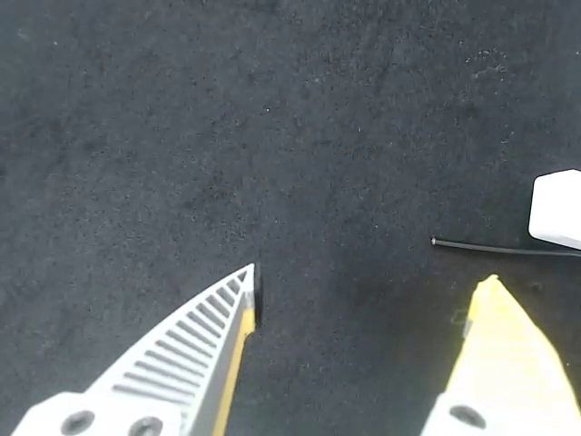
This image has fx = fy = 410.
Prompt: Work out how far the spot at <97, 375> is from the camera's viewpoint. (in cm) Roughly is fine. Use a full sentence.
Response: Relative to the camera, the spot at <97, 375> sits at a depth of 19 cm.

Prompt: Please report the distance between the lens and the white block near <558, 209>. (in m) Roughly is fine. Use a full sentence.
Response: Measured from the camera, the white block near <558, 209> is 0.18 m away.

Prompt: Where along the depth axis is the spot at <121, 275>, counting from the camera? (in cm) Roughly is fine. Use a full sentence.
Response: The spot at <121, 275> is at a depth of 20 cm.

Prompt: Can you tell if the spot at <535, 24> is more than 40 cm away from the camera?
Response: No.

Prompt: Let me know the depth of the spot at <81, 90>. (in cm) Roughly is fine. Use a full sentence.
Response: Along the camera's viewing axis, the spot at <81, 90> is 20 cm out.

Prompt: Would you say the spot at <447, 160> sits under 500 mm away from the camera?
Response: Yes.

